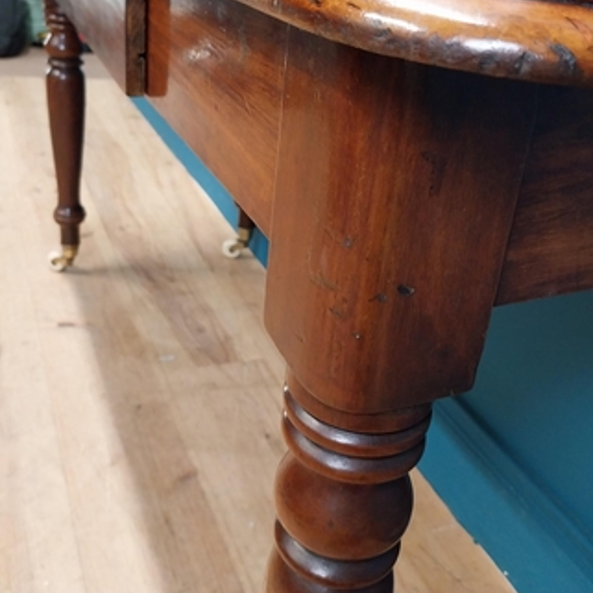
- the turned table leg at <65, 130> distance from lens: 2.54 meters
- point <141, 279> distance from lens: 2.67 meters
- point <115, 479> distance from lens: 1.98 meters
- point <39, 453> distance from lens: 2.02 meters
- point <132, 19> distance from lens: 1.66 meters
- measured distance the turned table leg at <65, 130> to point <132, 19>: 0.93 meters
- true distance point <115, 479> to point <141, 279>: 0.75 meters
